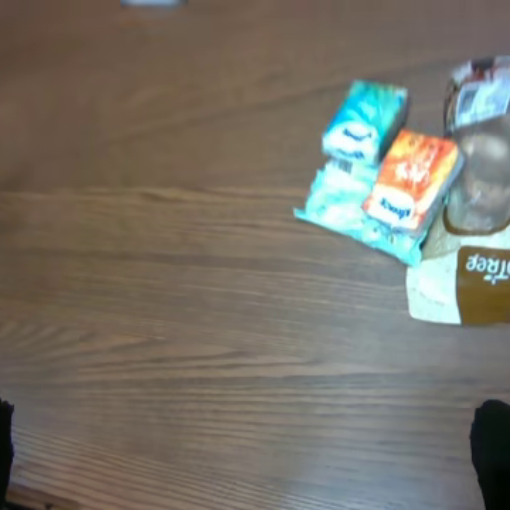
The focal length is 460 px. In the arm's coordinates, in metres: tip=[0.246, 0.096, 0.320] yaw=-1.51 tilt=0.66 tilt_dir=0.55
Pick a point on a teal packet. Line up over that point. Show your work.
Teal packet: pixel (346, 179)
Spot straight below the gripper: (382, 343)
Error right in the image ≈ -0.024 m
Error up in the image ≈ 0.145 m
Image right, in the arm's axes = (cos(yaw), sin(yaw)) = (cos(-1.51), sin(-1.51)) = (0.061, -0.998)
Image up, in the arm's axes = (-sin(yaw), cos(yaw)) = (0.998, 0.061)
Move = error right × image right + error up × image up = -0.024 × (0.061, -0.998) + 0.145 × (0.998, 0.061) = (0.143, 0.033) m
New position = tip + move = (0.246, 0.096) + (0.143, 0.033) = (0.389, 0.129) m
Length of the move = √(0.143² + 0.033²) = 0.147 m
Lined up before the move (within 0.02 m)? 0.147 ≥ 0.02, so no
